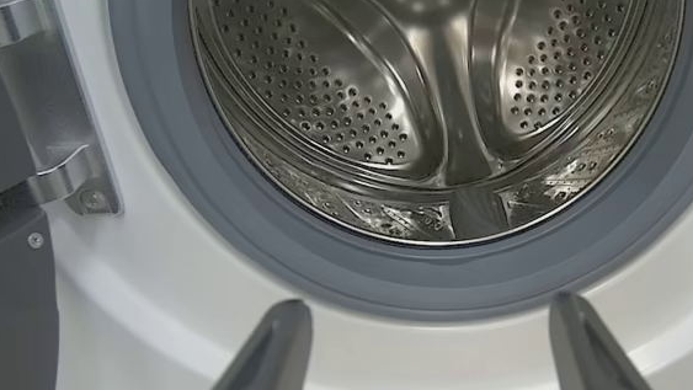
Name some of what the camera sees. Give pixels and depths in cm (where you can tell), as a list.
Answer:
- metal hinge [32, 89]: 32.7 cm
- drum [426, 27]

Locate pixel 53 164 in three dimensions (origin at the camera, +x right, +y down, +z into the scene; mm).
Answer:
(-148, -15, 338)

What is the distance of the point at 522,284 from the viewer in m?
0.386

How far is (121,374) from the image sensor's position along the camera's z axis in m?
0.396

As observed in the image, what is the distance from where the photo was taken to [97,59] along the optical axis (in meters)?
0.339

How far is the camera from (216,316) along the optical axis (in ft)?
1.326

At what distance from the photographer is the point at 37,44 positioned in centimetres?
32.1

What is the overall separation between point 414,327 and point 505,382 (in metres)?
0.080

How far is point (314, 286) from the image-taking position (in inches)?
15.63

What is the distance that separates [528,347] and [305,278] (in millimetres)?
163

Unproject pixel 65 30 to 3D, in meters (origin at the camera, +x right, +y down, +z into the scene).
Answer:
(-0.135, -0.080, 0.327)

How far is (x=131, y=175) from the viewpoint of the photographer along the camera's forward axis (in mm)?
366

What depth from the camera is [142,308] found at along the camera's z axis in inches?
15.36

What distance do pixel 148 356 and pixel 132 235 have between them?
0.252 ft

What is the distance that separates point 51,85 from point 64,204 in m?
0.068
